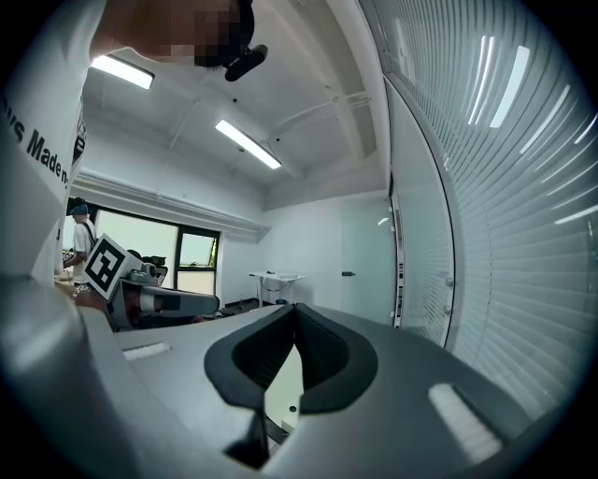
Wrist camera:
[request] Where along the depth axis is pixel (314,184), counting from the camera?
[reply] 3.04 metres.
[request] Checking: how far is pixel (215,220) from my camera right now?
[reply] 2.61 metres.
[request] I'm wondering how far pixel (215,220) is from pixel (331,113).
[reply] 2.76 metres.
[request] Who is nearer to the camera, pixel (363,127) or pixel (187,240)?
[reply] Pixel (363,127).
